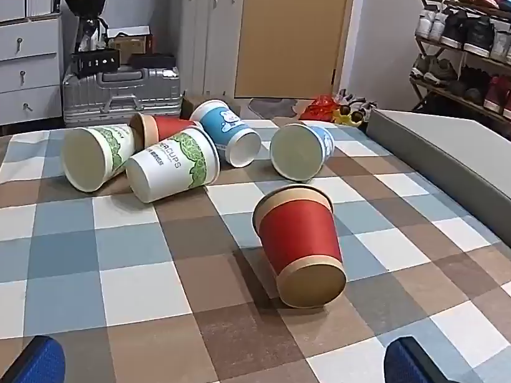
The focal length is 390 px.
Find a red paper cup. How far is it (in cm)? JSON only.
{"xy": [299, 246], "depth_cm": 27.3}
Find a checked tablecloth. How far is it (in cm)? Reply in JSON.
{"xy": [161, 368], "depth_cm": 23.5}
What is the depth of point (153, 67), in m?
1.406
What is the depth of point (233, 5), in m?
1.485
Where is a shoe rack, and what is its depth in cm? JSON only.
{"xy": [498, 60], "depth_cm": 107.3}
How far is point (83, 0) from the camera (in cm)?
144.6
